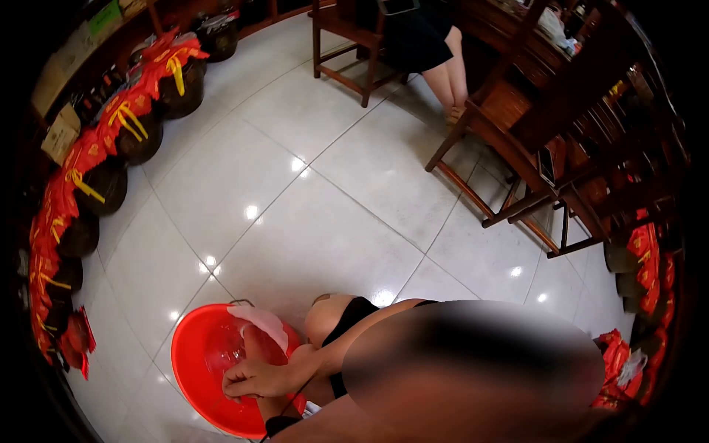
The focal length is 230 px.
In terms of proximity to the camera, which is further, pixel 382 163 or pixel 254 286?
pixel 382 163

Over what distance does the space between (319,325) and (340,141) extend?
0.810m

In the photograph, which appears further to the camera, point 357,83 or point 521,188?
point 357,83

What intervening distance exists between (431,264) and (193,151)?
1.147 meters

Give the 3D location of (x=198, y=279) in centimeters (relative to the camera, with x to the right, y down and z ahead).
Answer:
(-58.8, 21.9, 69.6)

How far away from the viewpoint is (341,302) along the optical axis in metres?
0.384

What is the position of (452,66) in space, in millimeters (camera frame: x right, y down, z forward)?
(415, -651, 715)

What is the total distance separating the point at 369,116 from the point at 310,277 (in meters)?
0.786

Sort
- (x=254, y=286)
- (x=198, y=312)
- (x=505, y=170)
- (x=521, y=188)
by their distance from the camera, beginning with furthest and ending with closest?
(x=505, y=170)
(x=521, y=188)
(x=254, y=286)
(x=198, y=312)

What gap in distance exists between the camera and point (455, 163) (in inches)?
38.27

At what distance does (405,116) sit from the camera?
3.409 ft

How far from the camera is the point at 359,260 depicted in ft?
2.649

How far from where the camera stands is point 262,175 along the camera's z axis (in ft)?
2.757

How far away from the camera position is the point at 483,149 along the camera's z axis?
100.3 cm

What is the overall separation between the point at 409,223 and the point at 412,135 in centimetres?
45.9

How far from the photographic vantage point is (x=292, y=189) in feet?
2.830

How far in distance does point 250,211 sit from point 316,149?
377 millimetres

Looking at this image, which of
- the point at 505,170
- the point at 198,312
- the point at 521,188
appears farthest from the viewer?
the point at 505,170

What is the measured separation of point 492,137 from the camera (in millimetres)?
585

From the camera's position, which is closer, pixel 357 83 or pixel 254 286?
pixel 254 286

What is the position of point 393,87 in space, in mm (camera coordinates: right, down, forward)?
(226, -742, 1084)

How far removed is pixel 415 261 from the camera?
821 mm

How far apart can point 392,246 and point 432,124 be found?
2.220ft
